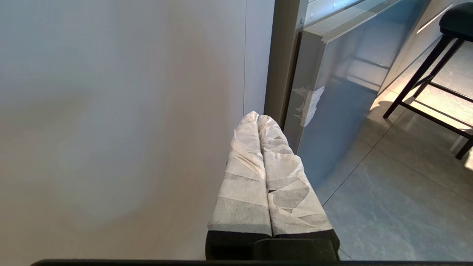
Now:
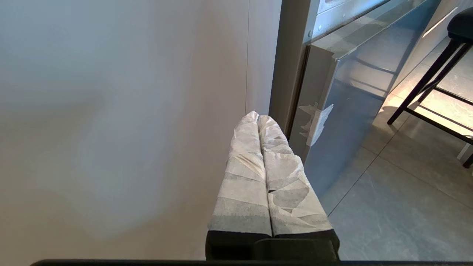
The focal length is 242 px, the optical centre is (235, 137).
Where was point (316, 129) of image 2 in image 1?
[308, 110]
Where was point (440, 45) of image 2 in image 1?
[435, 42]
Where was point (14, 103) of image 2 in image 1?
[55, 63]
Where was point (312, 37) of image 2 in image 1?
[304, 24]
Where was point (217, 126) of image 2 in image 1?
[218, 103]
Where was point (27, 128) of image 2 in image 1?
[63, 85]
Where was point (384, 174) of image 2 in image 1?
[379, 165]
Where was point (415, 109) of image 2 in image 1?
[410, 103]
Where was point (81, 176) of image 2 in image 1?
[101, 135]
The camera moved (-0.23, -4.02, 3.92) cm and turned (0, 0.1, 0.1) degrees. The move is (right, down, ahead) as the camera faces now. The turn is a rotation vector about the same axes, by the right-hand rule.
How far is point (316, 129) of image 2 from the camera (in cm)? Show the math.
Same point in image 1: (308, 110)
Lens distortion: small
Without the rotation = (308, 110) rotated by (0, -0.1, -0.1) degrees = (307, 110)
Parallax in y = 110 − 129 = -19 px
Pixels from centre = 110 − 137 = -27 px
Depth = (focal length × move down − pixels from centre × move ahead) ÷ parallax = (242 × (-4.02) − (-27) × 3.92) ÷ (-19) = (-972.84 − (-105.84)) ÷ (-19) = -867 ÷ (-19) = 45.6 cm
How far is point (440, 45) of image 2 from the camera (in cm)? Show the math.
Same point in image 1: (435, 42)
Lens distortion: small
Without the rotation = (435, 42) rotated by (0, -0.1, -0.1) degrees = (434, 42)
Parallax in x = 434 − 440 = -6 px, too small to triangulate
Estimated depth ≈ 185.0 cm
